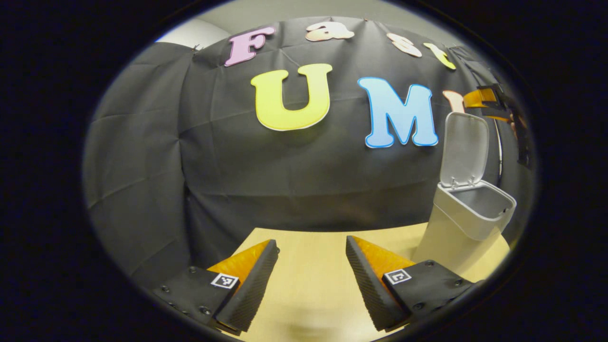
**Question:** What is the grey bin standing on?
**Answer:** The light wooden table

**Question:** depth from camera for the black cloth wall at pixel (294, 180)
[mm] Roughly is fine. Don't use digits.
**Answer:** six hundred fifteen millimetres

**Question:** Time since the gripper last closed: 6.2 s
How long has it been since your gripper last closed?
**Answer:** 6.2 seconds

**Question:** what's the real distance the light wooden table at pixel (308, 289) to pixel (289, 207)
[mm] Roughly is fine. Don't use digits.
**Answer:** three hundred ninety-nine millimetres

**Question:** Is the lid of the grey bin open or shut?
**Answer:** The lid of the bin is open.

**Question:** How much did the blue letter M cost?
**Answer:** I can't tell the price of the letter from the photo.

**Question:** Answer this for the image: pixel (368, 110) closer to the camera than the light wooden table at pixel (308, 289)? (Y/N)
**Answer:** N

